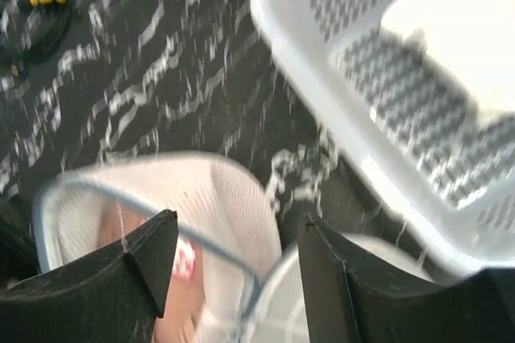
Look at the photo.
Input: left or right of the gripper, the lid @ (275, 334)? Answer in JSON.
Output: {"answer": "right"}
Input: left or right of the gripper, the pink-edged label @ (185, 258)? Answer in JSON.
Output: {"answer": "left"}
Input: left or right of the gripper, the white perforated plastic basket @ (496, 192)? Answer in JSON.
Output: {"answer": "right"}
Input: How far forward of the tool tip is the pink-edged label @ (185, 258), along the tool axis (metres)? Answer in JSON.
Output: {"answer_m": 0.073}
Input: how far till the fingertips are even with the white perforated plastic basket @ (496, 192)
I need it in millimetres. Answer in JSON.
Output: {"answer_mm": 88}
